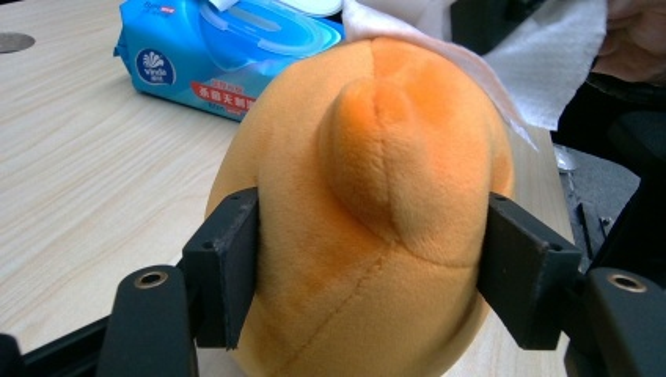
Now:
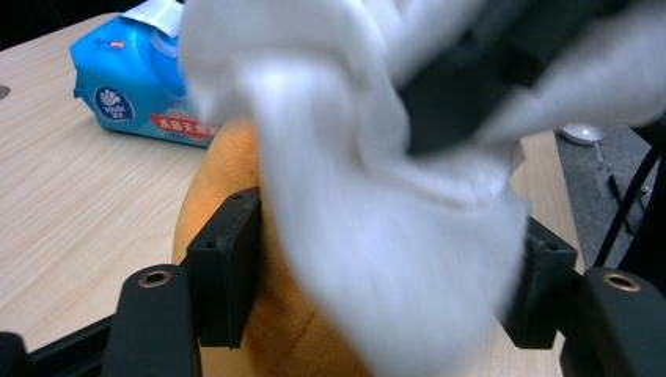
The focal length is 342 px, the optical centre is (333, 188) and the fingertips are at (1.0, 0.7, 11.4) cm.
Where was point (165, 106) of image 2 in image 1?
[209, 75]
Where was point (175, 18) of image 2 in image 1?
out of view
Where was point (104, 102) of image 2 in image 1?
[145, 64]
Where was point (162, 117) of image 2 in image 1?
[203, 85]
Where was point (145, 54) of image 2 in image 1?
[195, 22]
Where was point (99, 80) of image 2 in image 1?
[145, 42]
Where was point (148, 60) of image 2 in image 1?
[198, 29]
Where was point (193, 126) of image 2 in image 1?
[233, 98]
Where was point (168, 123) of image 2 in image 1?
[208, 92]
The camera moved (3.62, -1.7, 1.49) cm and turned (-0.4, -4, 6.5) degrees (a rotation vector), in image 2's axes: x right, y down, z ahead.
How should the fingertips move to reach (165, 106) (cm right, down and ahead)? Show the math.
Same point in image 1: (209, 75)
Lens distortion: small
Without the rotation = (209, 75) rotated by (0.4, 4, -6.5) degrees = (223, 88)
Disparity in x = 223 - 165 = 58 px
Pixels from centre = 223 - 333 = -110 px
Depth = (focal length × move right - pixels from centre × move ahead) / disparity = (342 × 3.62 - (-110) × 1.49) / 58 = (1238.04 - (-163.9)) / 58 = 1401.94 / 58 = 24.2 cm
Right of the camera = (x - centre x) × depth / focal length = (165 - 333) × 24.2 / 342 = -11.9 cm
Down from the camera = (y - centre y) × depth / focal length = (106 - 188) × 24.2 / 342 = -5.8 cm
From the fingertips = (right, down, depth) - fingertips = (-11.9, -5.8, 24.2) - (1.0, 0.7, 11.4) = (-12.9, -6.5, 12.8) cm
Between the fingers? no
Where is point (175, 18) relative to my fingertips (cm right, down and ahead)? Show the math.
Same point in image 1: out of view, so can't triangulate
Depth by eye ≈ 26.2 cm
Right of the camera ≈ -12.2 cm
Down from the camera ≈ -13.2 cm
From the fingertips = (right, down, depth) - fingertips = (-12.2, -13.2, 26.2) - (1.0, 0.7, 11.4) = (-13.2, -13.9, 14.8) cm
Between the fingers? no
